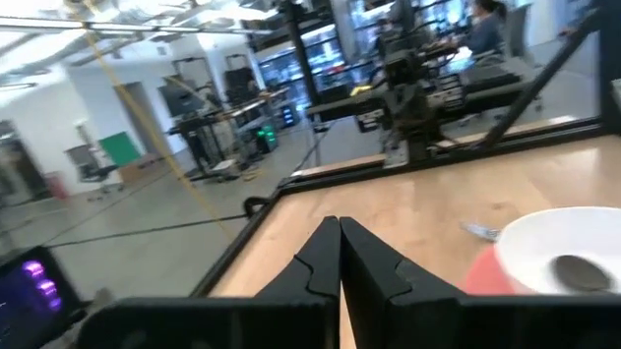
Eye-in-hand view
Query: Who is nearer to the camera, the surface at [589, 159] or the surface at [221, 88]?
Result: surface at [589, 159]
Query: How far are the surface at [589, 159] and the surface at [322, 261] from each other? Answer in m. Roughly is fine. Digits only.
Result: 0.7
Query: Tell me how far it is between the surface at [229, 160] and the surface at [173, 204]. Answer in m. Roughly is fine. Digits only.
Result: 1.1
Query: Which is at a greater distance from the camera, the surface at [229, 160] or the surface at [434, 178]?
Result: surface at [229, 160]
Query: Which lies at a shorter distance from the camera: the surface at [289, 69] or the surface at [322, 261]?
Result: surface at [322, 261]
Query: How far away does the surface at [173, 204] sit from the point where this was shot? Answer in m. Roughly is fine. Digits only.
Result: 4.2
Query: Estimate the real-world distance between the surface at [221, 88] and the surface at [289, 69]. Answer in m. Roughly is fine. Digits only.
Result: 1.2
